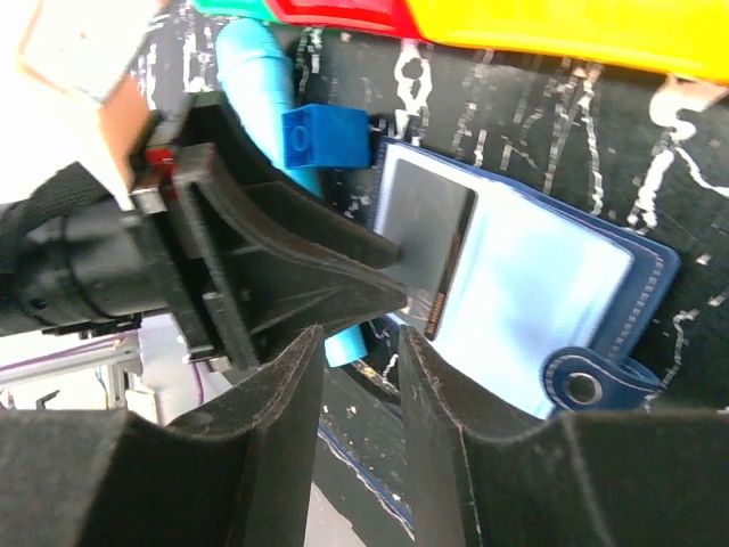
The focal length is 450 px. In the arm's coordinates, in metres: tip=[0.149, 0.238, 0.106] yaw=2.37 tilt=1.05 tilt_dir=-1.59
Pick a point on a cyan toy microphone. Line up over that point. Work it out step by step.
Cyan toy microphone: pixel (254, 68)
Spot straight below the gripper: (505, 300)
Error right in the picture ≈ -0.166 m
Error up in the picture ≈ 0.127 m
Picture right, in the arm's axes = (cos(yaw), sin(yaw)) = (cos(2.37), sin(2.37)) = (-0.717, 0.697)
Picture up, in the arm's axes = (-sin(yaw), cos(yaw)) = (-0.697, -0.717)
Move = error right × picture right + error up × picture up = -0.166 × (-0.717, 0.697) + 0.127 × (-0.697, -0.717) = (0.031, -0.207) m
Target = tip + move = (0.149, 0.238) + (0.031, -0.207) = (0.180, 0.031) m
Length of the move = √(0.031² + (-0.207)²) = 0.209 m
Lined up already (within 0.02 m)? 0.209 ≥ 0.02, so no
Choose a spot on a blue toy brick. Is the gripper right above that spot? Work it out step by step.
Blue toy brick: pixel (325, 136)
Spot straight below the gripper: (505, 300)
Error right in the picture ≈ -0.092 m
Error up in the picture ≈ 0.079 m
Picture right, in the arm's axes = (cos(yaw), sin(yaw)) = (cos(2.37), sin(2.37)) = (-0.717, 0.697)
Picture up, in the arm's axes = (-sin(yaw), cos(yaw)) = (-0.697, -0.717)
Move = error right × picture right + error up × picture up = -0.092 × (-0.717, 0.697) + 0.079 × (-0.697, -0.717) = (0.011, -0.121) m
Target = tip + move = (0.149, 0.238) + (0.011, -0.121) = (0.160, 0.117) m
Length of the move = √(0.011² + (-0.121)²) = 0.121 m
Lined up (within 0.02 m)? 0.121 ≥ 0.02, so no
